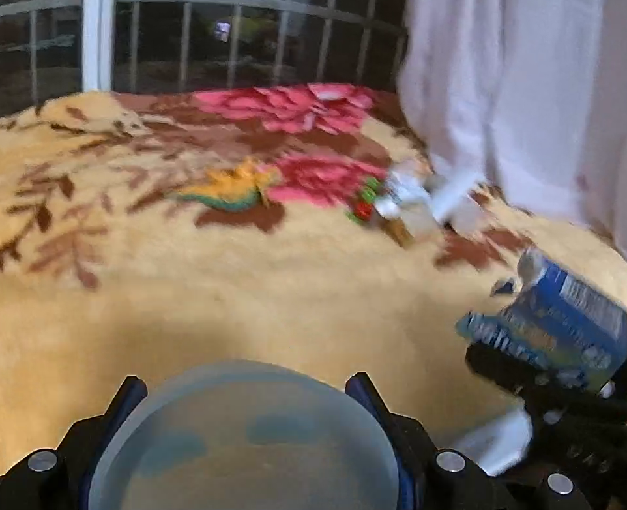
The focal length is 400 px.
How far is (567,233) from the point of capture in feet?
1.90

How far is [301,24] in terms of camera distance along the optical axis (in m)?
0.83

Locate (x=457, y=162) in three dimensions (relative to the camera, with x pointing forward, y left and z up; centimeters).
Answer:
(62.8, -24.3, 15.5)

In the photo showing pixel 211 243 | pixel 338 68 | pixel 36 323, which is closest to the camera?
pixel 36 323

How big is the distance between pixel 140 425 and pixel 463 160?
0.65 metres

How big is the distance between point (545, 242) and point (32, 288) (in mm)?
605

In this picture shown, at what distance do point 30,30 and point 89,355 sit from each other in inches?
31.12

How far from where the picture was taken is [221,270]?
31.5cm

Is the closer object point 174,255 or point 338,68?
point 174,255

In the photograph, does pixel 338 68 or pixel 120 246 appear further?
pixel 338 68

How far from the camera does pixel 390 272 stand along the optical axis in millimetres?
343

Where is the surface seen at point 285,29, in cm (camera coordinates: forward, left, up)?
(82.8, 4.6, 52.5)

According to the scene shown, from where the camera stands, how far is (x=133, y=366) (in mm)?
200

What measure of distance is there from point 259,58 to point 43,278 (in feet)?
2.49

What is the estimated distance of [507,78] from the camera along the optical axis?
642mm

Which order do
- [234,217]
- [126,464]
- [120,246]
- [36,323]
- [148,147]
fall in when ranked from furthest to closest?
1. [148,147]
2. [234,217]
3. [120,246]
4. [36,323]
5. [126,464]

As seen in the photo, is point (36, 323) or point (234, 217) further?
point (234, 217)

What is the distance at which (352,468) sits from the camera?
0.257 ft

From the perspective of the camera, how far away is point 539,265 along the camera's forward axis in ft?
0.58

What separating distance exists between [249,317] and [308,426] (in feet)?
0.59

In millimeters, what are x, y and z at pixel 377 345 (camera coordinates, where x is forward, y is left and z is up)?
(253, -42, -58)

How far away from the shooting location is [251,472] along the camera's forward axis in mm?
74

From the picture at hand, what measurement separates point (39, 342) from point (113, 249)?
0.14 meters
